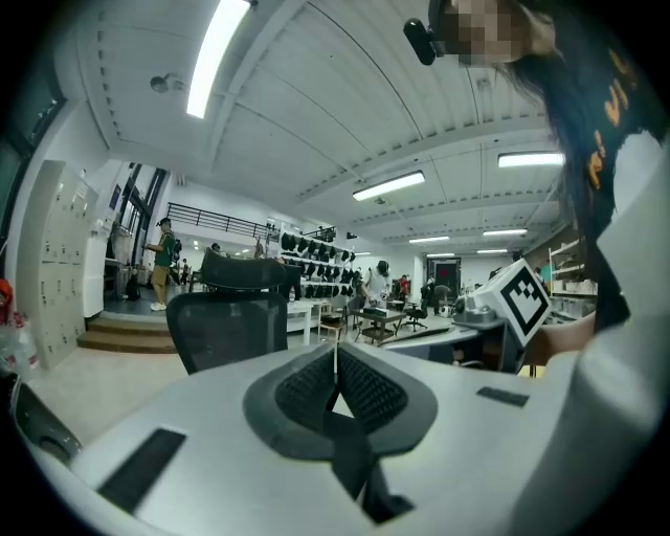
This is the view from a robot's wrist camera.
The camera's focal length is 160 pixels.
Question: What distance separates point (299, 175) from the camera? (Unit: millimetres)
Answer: The depth is 2541 mm.

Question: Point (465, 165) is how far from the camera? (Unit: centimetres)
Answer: About 171.3 cm.

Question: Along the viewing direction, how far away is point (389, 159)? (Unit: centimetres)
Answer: 184.3 cm, roughly.

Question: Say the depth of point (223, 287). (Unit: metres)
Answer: Point (223, 287) sits about 0.453 m away.

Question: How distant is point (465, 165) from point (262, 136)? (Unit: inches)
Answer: Just about 115.0 in.

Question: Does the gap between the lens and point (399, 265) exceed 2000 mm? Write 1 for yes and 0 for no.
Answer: 1

